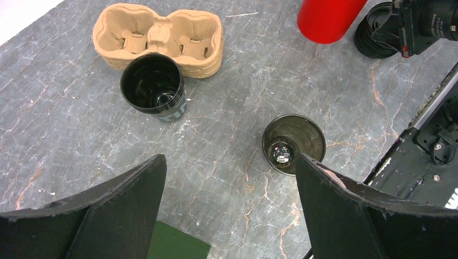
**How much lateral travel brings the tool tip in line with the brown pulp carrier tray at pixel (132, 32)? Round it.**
Left 18cm

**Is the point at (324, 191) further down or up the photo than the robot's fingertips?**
Down

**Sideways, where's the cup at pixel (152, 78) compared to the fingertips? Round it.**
Left 13cm

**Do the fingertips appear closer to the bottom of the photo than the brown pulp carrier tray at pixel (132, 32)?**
Yes

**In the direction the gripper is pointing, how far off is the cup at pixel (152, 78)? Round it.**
23cm

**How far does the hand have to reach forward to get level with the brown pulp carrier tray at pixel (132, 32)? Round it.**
34cm

